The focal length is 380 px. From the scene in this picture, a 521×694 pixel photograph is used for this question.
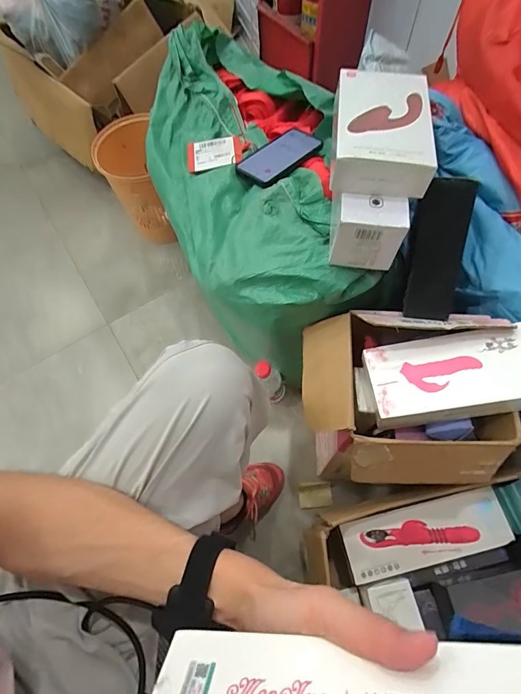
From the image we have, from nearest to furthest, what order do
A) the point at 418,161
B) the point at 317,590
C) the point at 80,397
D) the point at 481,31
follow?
1. the point at 317,590
2. the point at 418,161
3. the point at 481,31
4. the point at 80,397

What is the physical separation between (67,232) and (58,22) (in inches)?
23.00

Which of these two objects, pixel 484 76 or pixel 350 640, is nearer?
pixel 350 640

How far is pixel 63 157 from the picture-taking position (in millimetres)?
1382

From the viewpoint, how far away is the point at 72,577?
30.2 cm

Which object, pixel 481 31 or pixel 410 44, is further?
pixel 410 44

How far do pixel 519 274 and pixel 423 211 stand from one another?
0.576ft

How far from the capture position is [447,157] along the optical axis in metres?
0.611

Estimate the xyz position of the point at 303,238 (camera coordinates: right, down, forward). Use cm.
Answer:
(6.7, -17.0, 59.9)

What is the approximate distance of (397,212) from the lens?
0.503 m

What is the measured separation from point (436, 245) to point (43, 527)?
1.997 feet

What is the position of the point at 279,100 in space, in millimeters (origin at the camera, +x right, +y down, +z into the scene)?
(38, -484, 746)

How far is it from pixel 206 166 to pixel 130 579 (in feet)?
2.087

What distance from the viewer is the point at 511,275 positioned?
23.16 inches

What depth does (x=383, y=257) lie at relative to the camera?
0.542 meters

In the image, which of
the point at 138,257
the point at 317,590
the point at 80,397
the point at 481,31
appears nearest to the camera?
the point at 317,590

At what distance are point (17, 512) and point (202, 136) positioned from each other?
696mm

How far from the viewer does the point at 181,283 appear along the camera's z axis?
1.120 m

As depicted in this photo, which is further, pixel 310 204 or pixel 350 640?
pixel 310 204

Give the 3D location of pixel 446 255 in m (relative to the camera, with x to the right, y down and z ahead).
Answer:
(0.285, -0.141, 0.583)

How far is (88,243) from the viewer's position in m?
1.305

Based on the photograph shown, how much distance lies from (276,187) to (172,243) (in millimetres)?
621

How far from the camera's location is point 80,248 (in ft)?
4.259
